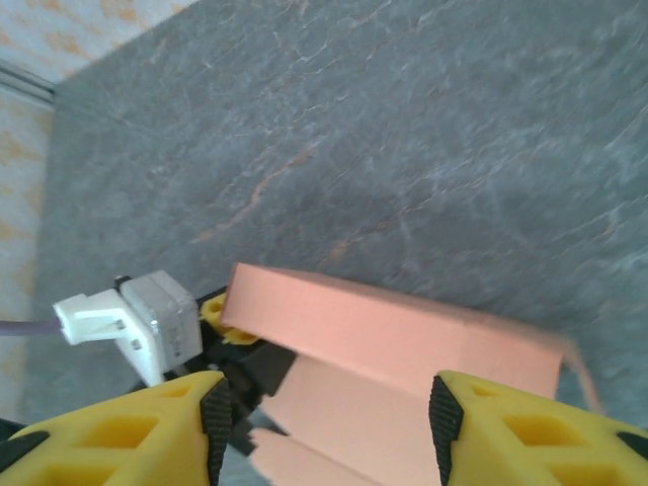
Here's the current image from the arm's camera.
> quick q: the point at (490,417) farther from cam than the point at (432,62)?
nope
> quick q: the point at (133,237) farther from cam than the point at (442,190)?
yep
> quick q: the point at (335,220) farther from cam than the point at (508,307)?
yep
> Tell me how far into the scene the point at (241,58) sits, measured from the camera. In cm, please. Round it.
44 centimeters
